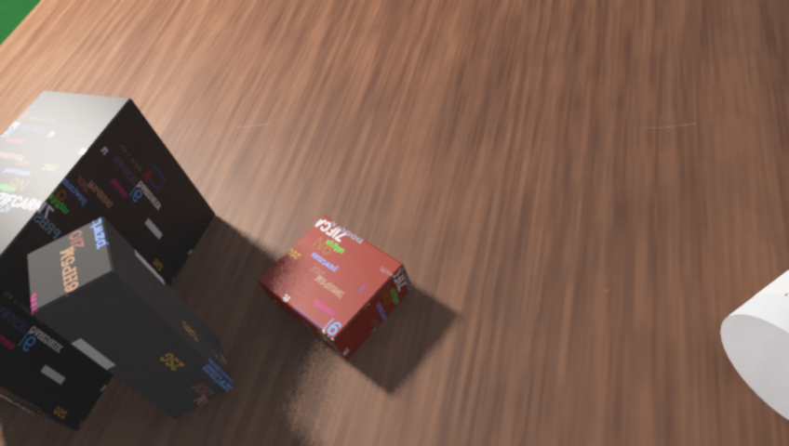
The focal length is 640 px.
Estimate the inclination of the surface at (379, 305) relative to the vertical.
0 deg
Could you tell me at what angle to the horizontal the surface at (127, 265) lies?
90 deg
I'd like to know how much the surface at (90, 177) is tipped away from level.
90 deg
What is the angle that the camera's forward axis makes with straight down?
40 deg
